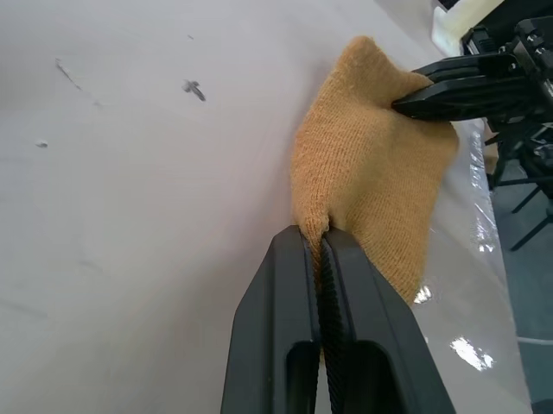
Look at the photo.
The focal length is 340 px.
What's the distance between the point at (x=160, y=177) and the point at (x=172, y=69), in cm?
4.4 cm
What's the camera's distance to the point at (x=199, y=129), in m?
0.106 m
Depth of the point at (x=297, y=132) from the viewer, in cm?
12.8 cm
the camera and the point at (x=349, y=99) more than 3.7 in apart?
yes
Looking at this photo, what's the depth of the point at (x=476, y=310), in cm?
14.5 cm
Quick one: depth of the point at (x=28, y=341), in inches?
2.4 in
